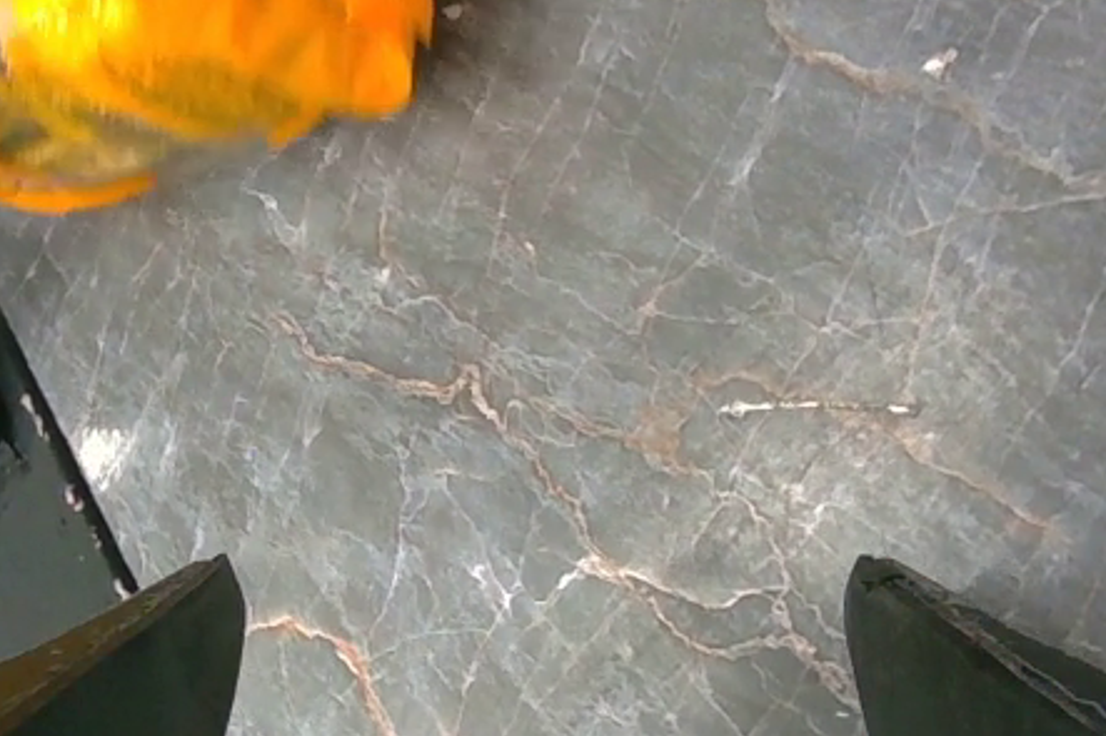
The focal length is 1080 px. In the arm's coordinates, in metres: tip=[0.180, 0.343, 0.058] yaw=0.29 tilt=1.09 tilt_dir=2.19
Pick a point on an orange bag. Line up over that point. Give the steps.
Orange bag: at (83, 13)
Where the gripper would land: (697, 580)
Gap right in the picture ≈ -0.076 m
Gap up in the picture ≈ 0.095 m
Picture right, in the arm's axes = (cos(yaw), sin(yaw)) = (cos(0.29), sin(0.29)) = (0.958, 0.286)
Picture up, in the arm's axes = (-sin(yaw), cos(yaw)) = (-0.286, 0.958)
Move = gap right × picture right + gap up × picture up = -0.076 × (0.958, 0.286) + 0.095 × (-0.286, 0.958) = (-0.100, 0.069) m
New position = tip + move = (0.180, 0.343) + (-0.100, 0.069) = (0.080, 0.412) m
Distance to move = √((-0.100)² + 0.069²) = 0.121 m
Lined up before the move (within 0.02 m)? 0.121 ≥ 0.02, so no
